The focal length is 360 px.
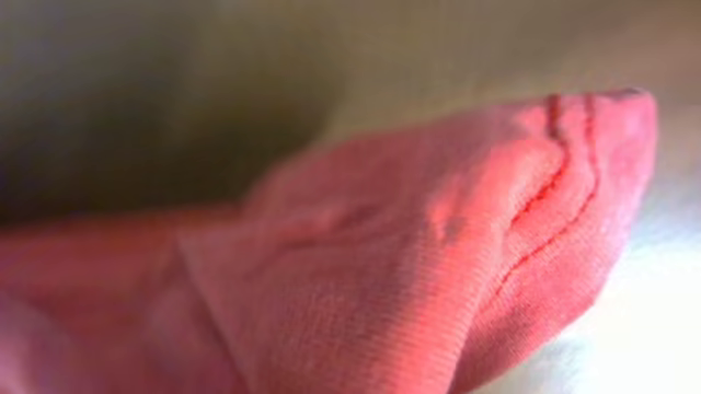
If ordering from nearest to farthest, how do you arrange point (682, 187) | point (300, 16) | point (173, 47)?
point (682, 187), point (300, 16), point (173, 47)

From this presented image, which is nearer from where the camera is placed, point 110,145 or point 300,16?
point 300,16

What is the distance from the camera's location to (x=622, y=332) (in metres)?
0.235

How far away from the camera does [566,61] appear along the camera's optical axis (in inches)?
9.61

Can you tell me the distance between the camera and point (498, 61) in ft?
0.830

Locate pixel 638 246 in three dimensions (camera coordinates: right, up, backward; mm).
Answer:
(193, -34, -234)

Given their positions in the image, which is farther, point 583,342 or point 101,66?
point 101,66

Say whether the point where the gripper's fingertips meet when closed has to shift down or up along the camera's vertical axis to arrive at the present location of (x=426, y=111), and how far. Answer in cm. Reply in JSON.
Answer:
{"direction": "up", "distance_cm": 9.7}

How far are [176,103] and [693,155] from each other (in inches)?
15.04

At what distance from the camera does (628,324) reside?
235mm

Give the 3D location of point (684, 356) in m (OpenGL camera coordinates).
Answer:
(0.218, -0.104, -0.229)

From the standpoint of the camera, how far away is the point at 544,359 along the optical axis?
244mm

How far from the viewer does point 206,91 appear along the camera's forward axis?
298mm

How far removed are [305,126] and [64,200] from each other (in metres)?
0.240

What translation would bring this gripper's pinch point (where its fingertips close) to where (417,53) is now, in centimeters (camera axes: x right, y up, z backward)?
(5.3, 14.1, -16.9)

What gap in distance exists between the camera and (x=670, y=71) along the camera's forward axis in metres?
0.232

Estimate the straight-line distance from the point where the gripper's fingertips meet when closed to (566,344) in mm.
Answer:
221

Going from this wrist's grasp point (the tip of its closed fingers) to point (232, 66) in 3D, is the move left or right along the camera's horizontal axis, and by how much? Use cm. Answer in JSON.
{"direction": "left", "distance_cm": 9.5}

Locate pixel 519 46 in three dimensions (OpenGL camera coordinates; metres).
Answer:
(0.122, 0.106, -0.250)

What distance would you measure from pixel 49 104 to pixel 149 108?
10.8cm

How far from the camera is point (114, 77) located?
31.6cm

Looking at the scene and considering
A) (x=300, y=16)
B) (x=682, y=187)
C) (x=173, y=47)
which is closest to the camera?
(x=682, y=187)

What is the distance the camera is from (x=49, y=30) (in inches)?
13.01

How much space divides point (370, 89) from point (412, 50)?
4.1 centimetres

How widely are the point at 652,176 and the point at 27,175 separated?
514 millimetres

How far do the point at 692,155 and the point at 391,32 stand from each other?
0.218 metres
